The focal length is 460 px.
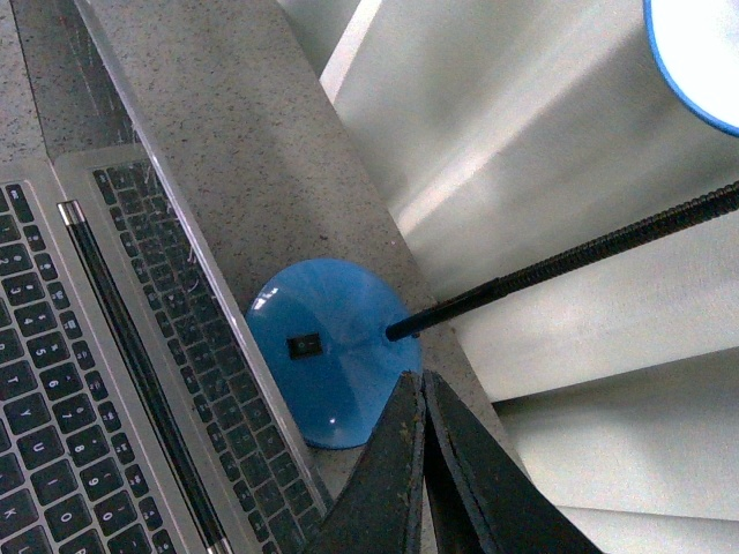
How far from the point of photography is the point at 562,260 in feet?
0.721

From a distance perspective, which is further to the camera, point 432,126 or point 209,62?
point 432,126

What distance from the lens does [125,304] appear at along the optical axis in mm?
283

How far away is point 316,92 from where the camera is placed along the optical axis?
443 mm

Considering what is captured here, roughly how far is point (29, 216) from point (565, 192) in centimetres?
33.7

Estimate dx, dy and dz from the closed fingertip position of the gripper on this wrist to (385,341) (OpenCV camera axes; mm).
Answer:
(3, 21, 240)

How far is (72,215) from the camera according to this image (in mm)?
286

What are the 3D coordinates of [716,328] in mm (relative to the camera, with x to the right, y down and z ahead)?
(184, 24, 242)

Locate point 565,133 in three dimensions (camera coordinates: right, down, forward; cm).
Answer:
(12.0, -9.2, 28.0)

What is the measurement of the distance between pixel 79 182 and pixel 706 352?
39.7cm

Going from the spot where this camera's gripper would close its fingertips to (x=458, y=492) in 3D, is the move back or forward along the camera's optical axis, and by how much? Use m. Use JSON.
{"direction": "back", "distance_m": 0.030}

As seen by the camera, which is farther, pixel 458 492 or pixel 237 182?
pixel 237 182

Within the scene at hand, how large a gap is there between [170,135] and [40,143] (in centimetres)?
8.3

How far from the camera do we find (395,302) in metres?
0.363

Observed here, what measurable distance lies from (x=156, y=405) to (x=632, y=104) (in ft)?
1.048

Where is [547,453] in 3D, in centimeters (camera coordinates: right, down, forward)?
(14.6, 14.0, 37.4)

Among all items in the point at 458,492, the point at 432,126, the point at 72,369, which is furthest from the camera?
the point at 432,126

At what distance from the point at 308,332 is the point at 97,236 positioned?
5.87 inches

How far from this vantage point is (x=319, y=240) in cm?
37.7

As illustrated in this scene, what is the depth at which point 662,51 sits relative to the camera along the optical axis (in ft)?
0.378

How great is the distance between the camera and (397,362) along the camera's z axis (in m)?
0.341

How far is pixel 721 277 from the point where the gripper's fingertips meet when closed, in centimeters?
21.2

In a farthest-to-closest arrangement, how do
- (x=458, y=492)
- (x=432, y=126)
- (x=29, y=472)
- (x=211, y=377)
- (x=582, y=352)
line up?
(x=432, y=126)
(x=582, y=352)
(x=211, y=377)
(x=29, y=472)
(x=458, y=492)

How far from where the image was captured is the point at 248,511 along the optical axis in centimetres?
27.3

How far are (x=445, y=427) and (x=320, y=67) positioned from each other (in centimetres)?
44.6

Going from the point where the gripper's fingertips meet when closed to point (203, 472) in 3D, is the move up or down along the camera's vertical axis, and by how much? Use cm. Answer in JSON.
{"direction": "down", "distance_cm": 9.0}

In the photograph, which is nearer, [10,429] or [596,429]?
[10,429]
